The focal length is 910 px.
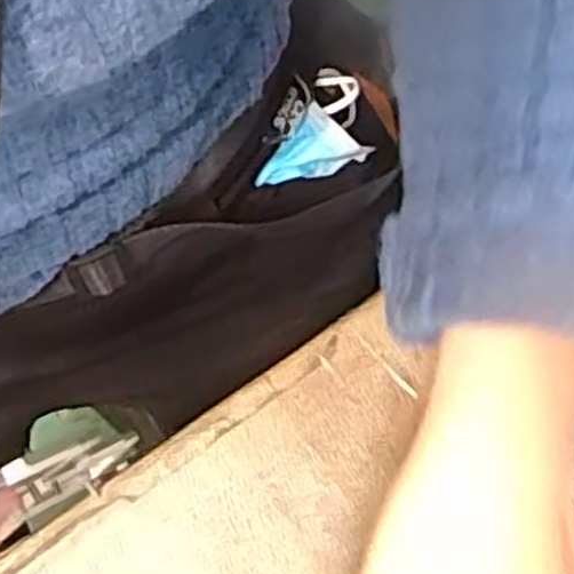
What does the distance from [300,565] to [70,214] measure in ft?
0.494

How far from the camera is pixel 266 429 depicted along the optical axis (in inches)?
13.89

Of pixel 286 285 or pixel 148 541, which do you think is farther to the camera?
pixel 286 285

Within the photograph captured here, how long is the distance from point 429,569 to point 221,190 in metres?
0.198

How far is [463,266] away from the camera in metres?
0.258

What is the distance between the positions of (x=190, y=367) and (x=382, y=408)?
3.42 inches

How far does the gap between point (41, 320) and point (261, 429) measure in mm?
108

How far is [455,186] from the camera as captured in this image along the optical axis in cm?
26.3

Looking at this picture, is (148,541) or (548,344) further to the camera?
(148,541)

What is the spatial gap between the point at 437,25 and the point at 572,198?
6.8 cm

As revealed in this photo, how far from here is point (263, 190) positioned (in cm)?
40.5

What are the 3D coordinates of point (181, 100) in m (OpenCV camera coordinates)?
(-0.037, -0.065, 0.310)

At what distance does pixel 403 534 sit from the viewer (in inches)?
10.04

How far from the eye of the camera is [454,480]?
251mm

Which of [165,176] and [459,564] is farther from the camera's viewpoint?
[165,176]

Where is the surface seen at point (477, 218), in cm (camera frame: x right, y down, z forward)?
(5.4, -2.0, 25.9)

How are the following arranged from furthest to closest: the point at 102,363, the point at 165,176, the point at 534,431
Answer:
the point at 102,363 → the point at 165,176 → the point at 534,431

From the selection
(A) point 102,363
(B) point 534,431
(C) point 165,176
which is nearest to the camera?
(B) point 534,431

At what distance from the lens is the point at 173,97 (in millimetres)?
306

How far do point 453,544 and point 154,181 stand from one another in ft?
0.533

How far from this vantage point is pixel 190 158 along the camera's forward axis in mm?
339

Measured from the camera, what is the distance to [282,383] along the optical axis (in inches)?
14.07

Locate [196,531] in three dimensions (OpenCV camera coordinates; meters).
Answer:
(-0.033, 0.088, 0.343)
